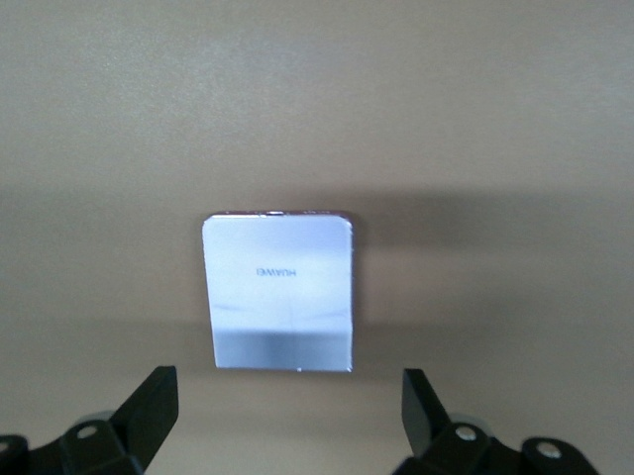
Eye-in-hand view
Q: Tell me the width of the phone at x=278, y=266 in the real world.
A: 2.8 inches
